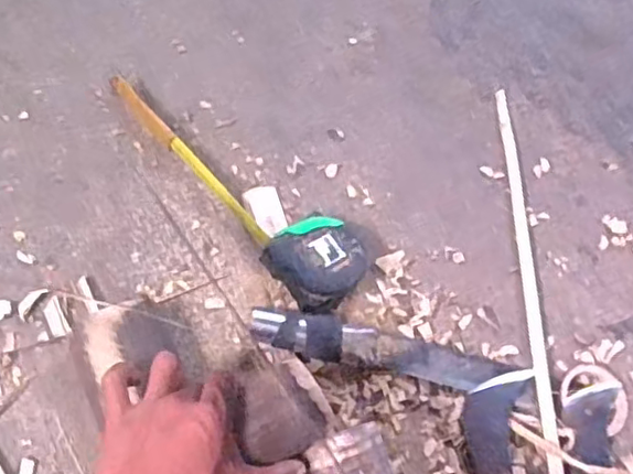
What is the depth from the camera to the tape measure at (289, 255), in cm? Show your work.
Edge pixels: (121, 77), (327, 314)
Actual span across the view ≈ 30.0 cm
Span in the image = sqrt((327 - 121)^2 + (314 - 77)^2) = 314 px
Focal length ≈ 680 px
Depth = focal length * actual span / span in the image = 680 * 30.0 / 314 = 65.0 cm
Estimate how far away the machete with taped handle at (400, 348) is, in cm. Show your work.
Edge pixels: (252, 312), (517, 370)
Actual span across the view ≈ 24.0 cm
Span in the image = sqrt((517 - 252)^2 + (370 - 312)^2) = 271 px
Depth = focal length * actual span / span in the image = 680 * 24.0 / 271 = 60.2 cm
